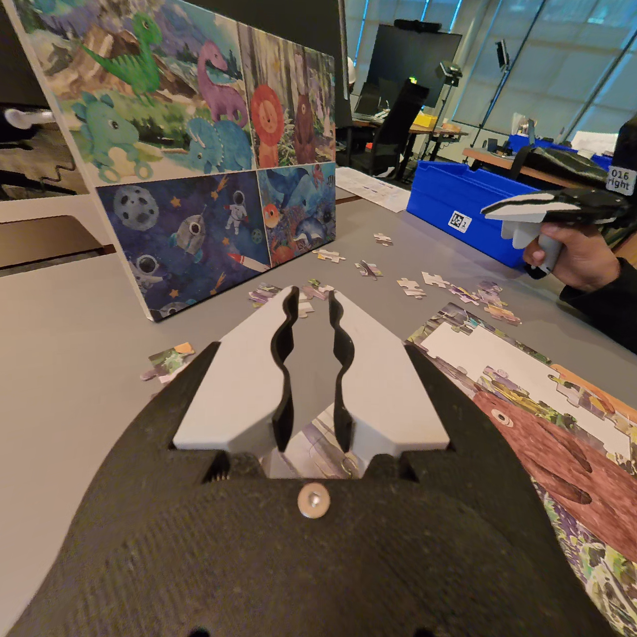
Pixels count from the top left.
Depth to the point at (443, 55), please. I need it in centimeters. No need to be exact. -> 422 centimeters.
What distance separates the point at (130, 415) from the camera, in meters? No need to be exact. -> 0.18 meters.
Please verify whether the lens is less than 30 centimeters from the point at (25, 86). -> Yes.
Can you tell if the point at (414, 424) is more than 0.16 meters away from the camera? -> No.
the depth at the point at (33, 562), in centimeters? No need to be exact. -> 12 centimeters.
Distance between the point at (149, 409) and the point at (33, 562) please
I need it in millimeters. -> 134 millimeters.
